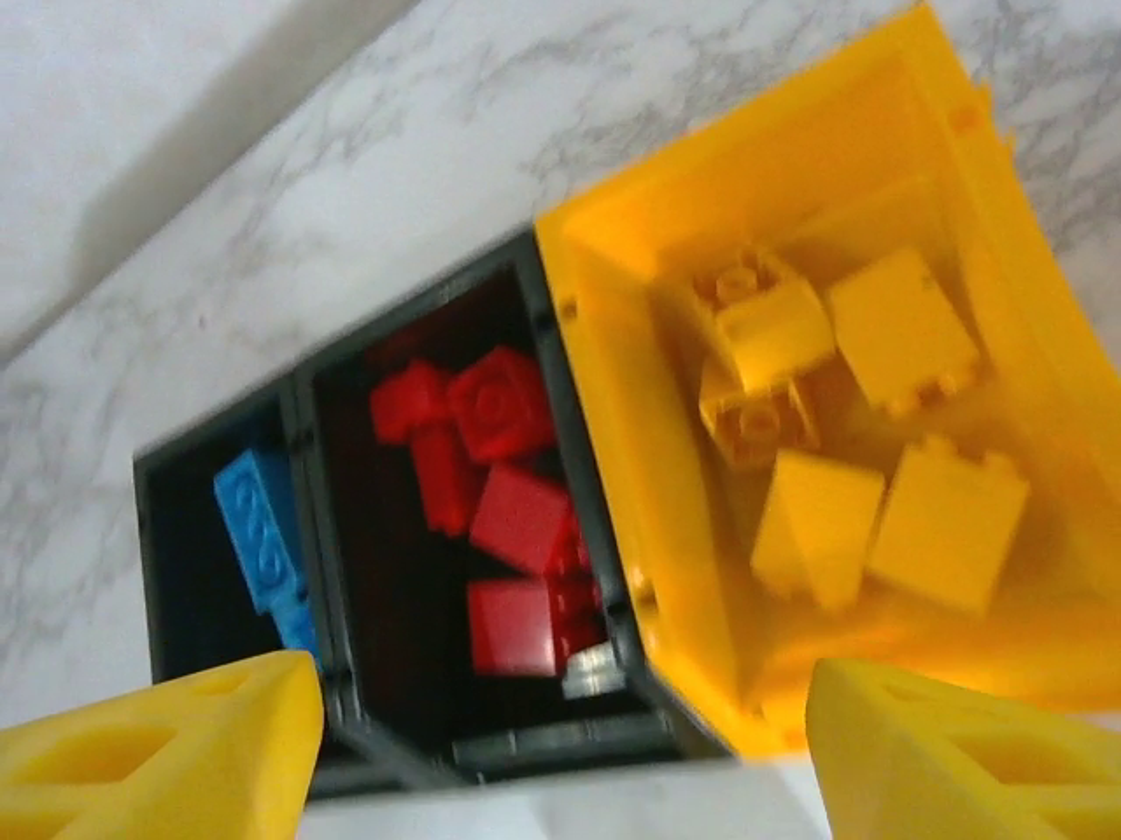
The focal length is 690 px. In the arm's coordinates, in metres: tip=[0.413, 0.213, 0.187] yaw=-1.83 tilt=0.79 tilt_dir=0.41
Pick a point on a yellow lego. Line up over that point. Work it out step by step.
Yellow lego: at (951, 511)
Going straight down, the gripper lands at: (811, 605)
Offset right in the picture ≈ 0.040 m
Offset up in the picture ≈ 0.028 m
Picture right, in the arm's axes = (cos(yaw), sin(yaw)) = (cos(-1.83), sin(-1.83)) = (-0.256, -0.967)
Picture up, in the arm's axes = (-sin(yaw), cos(yaw)) = (0.967, -0.256)
Move = offset right × picture right + offset up × picture up = 0.040 × (-0.256, -0.967) + 0.028 × (0.967, -0.256) = (0.017, -0.046) m
Target = tip + move = (0.413, 0.213) + (0.017, -0.046) = (0.430, 0.167) m
Length of the move = √(0.017² + (-0.046)²) = 0.049 m
Lined up to begin with (within 0.02 m)? 0.049 ≥ 0.02, so no
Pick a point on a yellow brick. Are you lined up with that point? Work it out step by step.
Yellow brick: at (824, 503)
Going straight down, the gripper lands at: (811, 605)
Offset right in the picture ≈ 0.006 m
Offset up in the picture ≈ 0.031 m
Picture right, in the arm's axes = (cos(yaw), sin(yaw)) = (cos(-1.83), sin(-1.83)) = (-0.256, -0.967)
Picture up, in the arm's axes = (-sin(yaw), cos(yaw)) = (0.967, -0.256)
Move = offset right × picture right + offset up × picture up = 0.006 × (-0.256, -0.967) + 0.031 × (0.967, -0.256) = (0.028, -0.014) m
Target = tip + move = (0.413, 0.213) + (0.028, -0.014) = (0.441, 0.199) m
Length of the move = √(0.028² + (-0.014)²) = 0.031 m
Lined up (within 0.02 m)? 0.031 ≥ 0.02, so no
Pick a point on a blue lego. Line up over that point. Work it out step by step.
Blue lego: at (254, 490)
Going straight down, the gripper lands at: (811, 605)
Offset right in the picture ≈ -0.236 m
Offset up in the picture ≈ 0.042 m
Picture right, in the arm's axes = (cos(yaw), sin(yaw)) = (cos(-1.83), sin(-1.83)) = (-0.256, -0.967)
Picture up, in the arm's axes = (-sin(yaw), cos(yaw)) = (0.967, -0.256)
Move = offset right × picture right + offset up × picture up = -0.236 × (-0.256, -0.967) + 0.042 × (0.967, -0.256) = (0.101, 0.217) m
Target = tip + move = (0.413, 0.213) + (0.101, 0.217) = (0.514, 0.430) m
Length of the move = √(0.101² + 0.217²) = 0.239 m
Lined up to begin with (within 0.02 m)? 0.239 ≥ 0.02, so no
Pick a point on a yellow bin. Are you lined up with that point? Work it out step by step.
Yellow bin: at (873, 156)
Going straight down, the gripper lands at: (811, 605)
Offset right in the picture ≈ 0.028 m
Offset up in the picture ≈ 0.137 m
Picture right, in the arm's axes = (cos(yaw), sin(yaw)) = (cos(-1.83), sin(-1.83)) = (-0.256, -0.967)
Picture up, in the arm's axes = (-sin(yaw), cos(yaw)) = (0.967, -0.256)
Move = offset right × picture right + offset up × picture up = 0.028 × (-0.256, -0.967) + 0.137 × (0.967, -0.256) = (0.125, -0.062) m
Target = tip + move = (0.413, 0.213) + (0.125, -0.062) = (0.538, 0.151) m
Length of the move = √(0.125² + (-0.062)²) = 0.140 m
Lined up (within 0.02 m)? 0.140 ≥ 0.02, so no
